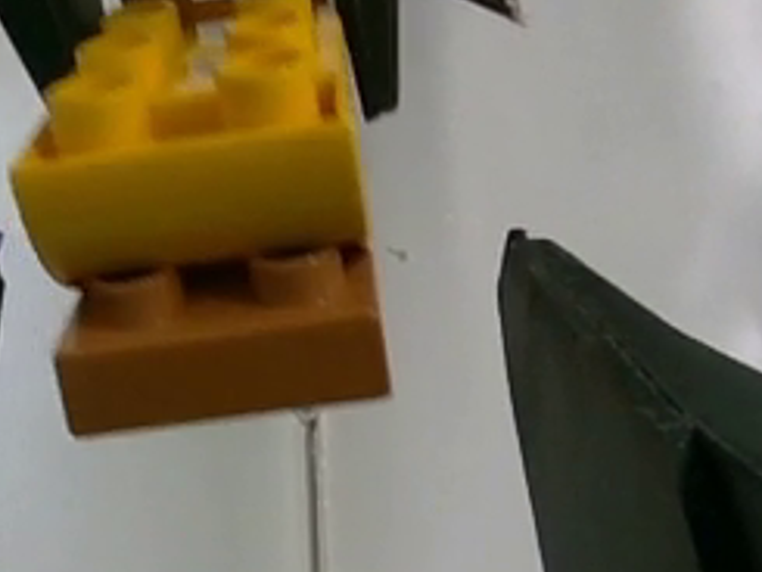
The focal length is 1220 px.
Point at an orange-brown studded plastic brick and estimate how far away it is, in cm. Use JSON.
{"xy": [275, 331], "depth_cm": 11.6}
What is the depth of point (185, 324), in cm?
11.8
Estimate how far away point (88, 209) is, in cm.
11.4
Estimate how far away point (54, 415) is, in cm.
33.6
